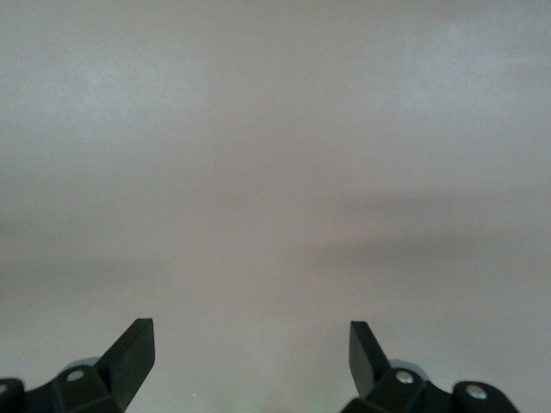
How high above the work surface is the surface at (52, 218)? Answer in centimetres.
0.0cm

